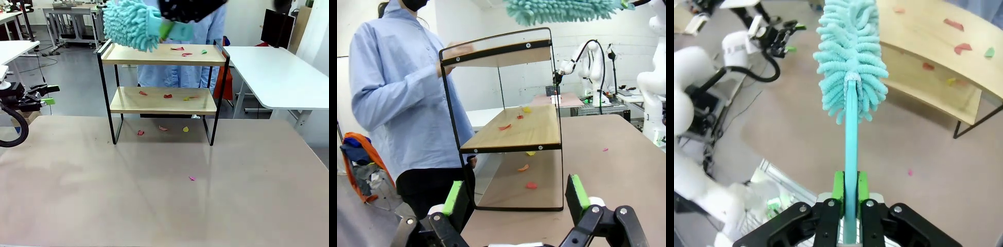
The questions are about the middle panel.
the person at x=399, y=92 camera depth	392 millimetres
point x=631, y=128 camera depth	728 millimetres
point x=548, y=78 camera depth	3359 millimetres
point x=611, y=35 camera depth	2834 millimetres
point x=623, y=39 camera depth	2794 millimetres
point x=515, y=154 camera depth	685 millimetres
